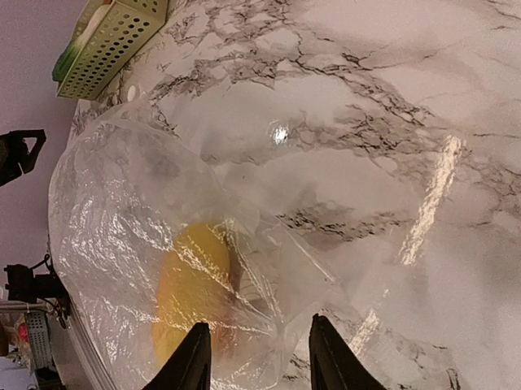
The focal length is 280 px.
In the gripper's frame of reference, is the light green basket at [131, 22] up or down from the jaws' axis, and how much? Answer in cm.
Up: 15.9 centimetres.
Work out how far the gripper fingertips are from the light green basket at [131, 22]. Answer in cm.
Approx. 38.1 centimetres.
